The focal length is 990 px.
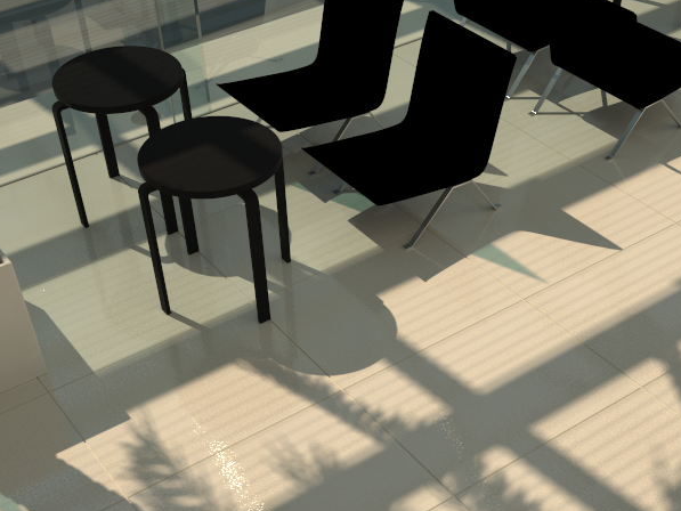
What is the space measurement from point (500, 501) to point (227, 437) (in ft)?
4.11

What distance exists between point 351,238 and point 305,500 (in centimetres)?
191

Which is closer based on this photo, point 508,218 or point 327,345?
point 327,345

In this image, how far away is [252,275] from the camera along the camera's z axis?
213 inches

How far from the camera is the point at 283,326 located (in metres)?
5.05

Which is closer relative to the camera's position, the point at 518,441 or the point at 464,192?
the point at 518,441

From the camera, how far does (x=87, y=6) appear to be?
603 centimetres

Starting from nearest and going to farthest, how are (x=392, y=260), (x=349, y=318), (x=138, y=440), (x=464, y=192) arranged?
(x=138, y=440) < (x=349, y=318) < (x=392, y=260) < (x=464, y=192)

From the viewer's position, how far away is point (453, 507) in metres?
4.06

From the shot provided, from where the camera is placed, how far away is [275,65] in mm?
6980

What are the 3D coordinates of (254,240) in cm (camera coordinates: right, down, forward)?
(-40, -6, 479)

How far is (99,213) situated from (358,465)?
8.16 ft

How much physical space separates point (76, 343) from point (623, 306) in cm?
276

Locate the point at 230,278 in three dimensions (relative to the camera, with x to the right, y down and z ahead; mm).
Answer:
(-582, 128, 5385)

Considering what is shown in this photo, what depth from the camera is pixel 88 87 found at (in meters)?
5.45

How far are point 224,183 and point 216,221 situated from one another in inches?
46.0

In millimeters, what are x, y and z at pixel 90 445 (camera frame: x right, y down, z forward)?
(-1126, 843, 4410)

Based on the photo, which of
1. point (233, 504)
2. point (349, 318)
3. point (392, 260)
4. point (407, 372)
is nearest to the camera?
point (233, 504)

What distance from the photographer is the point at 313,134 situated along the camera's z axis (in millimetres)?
6585

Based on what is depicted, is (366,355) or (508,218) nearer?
(366,355)

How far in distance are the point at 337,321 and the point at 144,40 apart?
2.32 metres

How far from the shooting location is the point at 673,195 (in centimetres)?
592

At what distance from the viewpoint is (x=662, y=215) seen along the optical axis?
5769 mm
